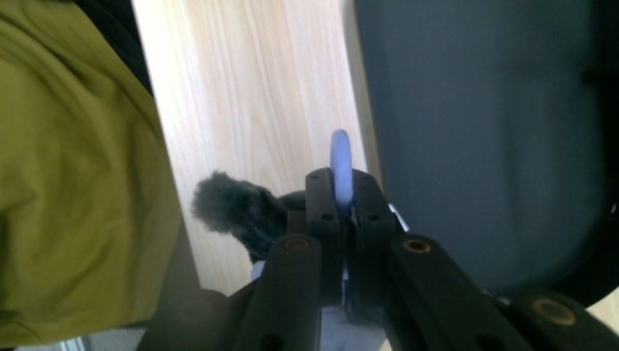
checking depth order, the surface at column 408, row 132 or the surface at column 205, row 284 nearer the camera?

The surface at column 408, row 132.

What's the range from the camera to the surface at column 359, row 15?

210 mm.

Of the surface at column 135, row 282 and the surface at column 577, row 116, which lies nearer to the camera?

The surface at column 577, row 116.

The surface at column 254, row 73 — depth?

225 mm.

I'd like the distance from the camera to the surface at column 454, row 92.

213 mm.

Roughly how far is the surface at column 254, row 73 from the surface at column 359, row 15 in the actual scene?

81 mm.

